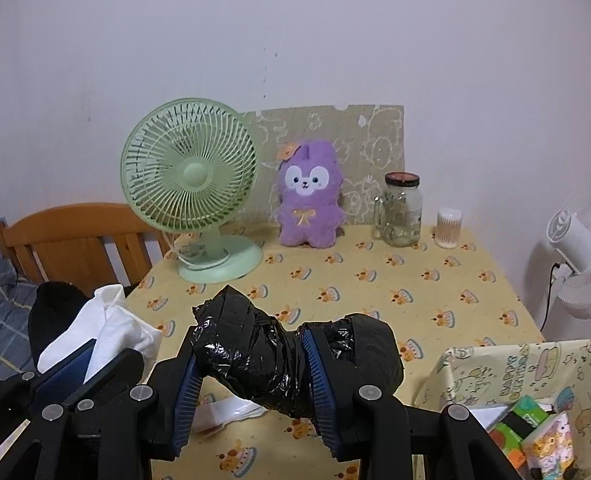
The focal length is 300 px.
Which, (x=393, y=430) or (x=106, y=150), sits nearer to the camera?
(x=393, y=430)

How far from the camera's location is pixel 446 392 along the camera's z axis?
0.187 meters

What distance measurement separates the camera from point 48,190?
739mm

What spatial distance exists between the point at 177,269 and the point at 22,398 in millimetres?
523

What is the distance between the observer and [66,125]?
2.123 feet

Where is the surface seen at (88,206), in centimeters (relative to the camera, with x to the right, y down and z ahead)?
(-59.8, -10.8, 73.0)

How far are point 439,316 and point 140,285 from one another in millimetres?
536

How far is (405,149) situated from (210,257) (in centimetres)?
48.3

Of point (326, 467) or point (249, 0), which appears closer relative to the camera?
point (326, 467)

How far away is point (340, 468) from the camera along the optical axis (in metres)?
0.220

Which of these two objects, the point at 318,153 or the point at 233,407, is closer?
the point at 233,407

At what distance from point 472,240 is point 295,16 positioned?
62.0 centimetres

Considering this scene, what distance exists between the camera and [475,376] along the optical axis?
0.222 metres

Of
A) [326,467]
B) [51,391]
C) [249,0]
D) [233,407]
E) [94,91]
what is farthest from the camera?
[94,91]

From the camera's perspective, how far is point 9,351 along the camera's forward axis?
552mm

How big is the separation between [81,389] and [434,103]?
2.401ft

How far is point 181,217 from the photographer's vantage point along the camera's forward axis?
0.437m

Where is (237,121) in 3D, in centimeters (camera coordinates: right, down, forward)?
(-8.2, -18.0, 42.6)

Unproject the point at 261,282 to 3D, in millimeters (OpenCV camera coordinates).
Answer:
(-60, 75, 525)

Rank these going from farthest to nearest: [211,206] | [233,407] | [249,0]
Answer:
[249,0], [211,206], [233,407]

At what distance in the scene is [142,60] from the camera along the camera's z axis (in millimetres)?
572

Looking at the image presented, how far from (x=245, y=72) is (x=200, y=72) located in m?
0.104

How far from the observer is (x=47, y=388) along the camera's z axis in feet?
0.277
